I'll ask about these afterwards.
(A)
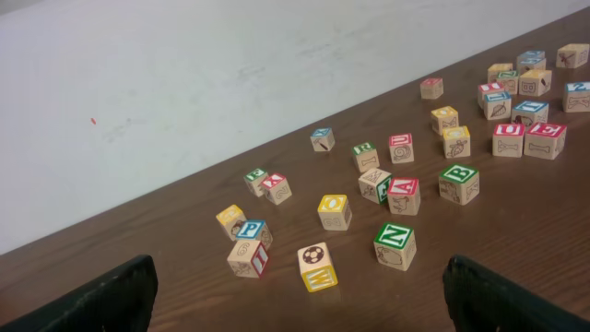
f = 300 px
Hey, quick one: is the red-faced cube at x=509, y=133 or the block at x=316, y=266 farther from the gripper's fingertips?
the red-faced cube
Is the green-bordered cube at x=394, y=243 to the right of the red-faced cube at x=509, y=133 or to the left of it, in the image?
left
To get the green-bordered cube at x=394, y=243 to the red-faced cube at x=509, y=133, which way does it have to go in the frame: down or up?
up
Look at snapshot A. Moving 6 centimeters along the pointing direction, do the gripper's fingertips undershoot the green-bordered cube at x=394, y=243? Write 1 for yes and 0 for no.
1
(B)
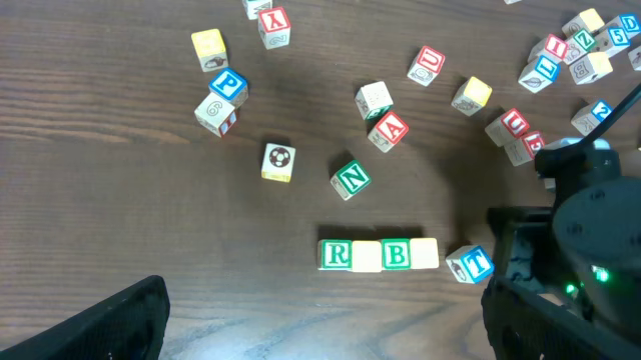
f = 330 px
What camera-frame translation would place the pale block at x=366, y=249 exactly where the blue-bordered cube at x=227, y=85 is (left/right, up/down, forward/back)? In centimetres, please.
14.2 centimeters to the left, 16.8 centimeters up, 1.8 centimeters forward
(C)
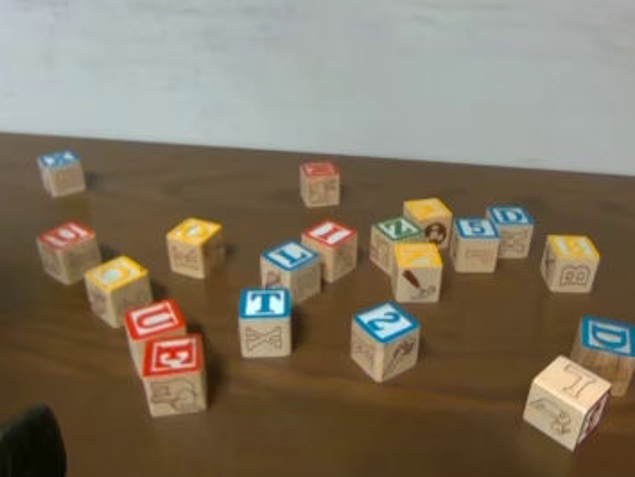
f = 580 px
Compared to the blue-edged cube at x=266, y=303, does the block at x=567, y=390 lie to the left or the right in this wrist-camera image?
right
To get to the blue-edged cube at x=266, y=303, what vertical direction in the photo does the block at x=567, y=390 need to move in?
up
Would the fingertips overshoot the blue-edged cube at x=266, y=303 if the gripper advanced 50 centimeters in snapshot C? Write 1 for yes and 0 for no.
1
